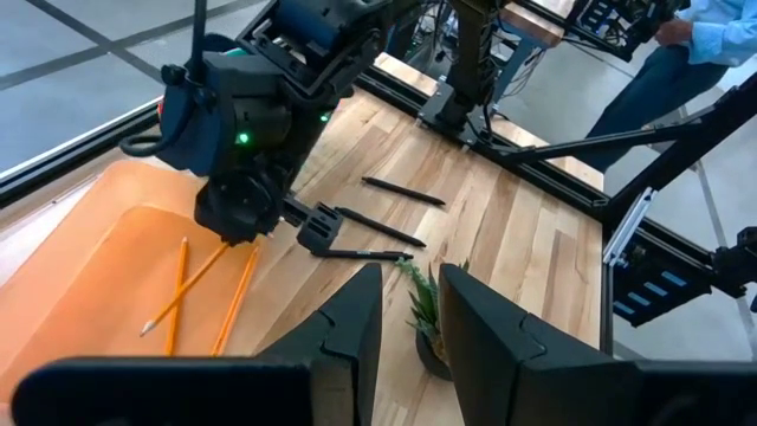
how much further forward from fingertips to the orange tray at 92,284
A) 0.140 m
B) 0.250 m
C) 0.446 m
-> B) 0.250 m
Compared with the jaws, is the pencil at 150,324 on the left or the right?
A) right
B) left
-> B) left
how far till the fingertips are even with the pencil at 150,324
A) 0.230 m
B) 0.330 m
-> A) 0.230 m
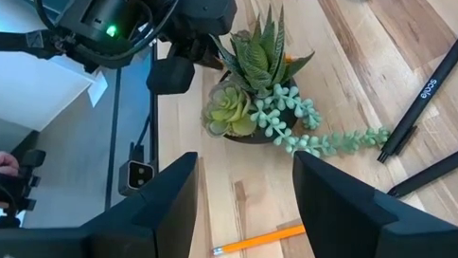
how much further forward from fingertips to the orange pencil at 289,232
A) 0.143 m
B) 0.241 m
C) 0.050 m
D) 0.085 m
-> A) 0.143 m
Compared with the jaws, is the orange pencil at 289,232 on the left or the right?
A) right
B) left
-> A) right
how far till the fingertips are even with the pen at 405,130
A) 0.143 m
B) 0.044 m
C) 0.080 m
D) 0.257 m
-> A) 0.143 m
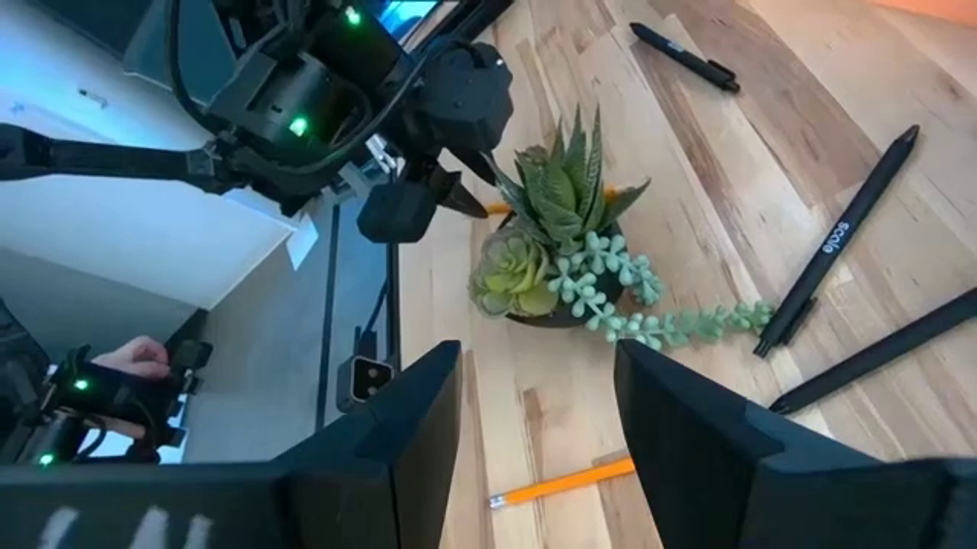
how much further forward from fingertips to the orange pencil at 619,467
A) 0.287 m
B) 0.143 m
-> B) 0.143 m
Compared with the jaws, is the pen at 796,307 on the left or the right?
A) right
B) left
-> A) right
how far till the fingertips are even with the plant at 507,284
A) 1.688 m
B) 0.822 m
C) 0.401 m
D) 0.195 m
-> D) 0.195 m
